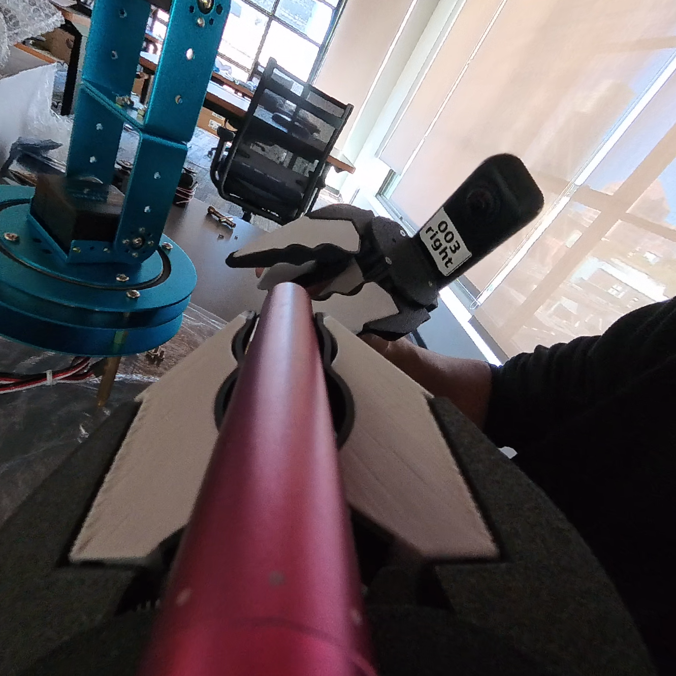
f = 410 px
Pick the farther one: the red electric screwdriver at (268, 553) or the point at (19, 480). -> the point at (19, 480)
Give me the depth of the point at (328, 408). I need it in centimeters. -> 8.5 centimeters
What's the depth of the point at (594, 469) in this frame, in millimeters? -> 330 millimeters
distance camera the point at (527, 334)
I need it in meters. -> 2.152 meters
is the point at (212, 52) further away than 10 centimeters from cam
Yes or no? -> yes
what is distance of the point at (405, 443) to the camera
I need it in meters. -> 0.084 meters
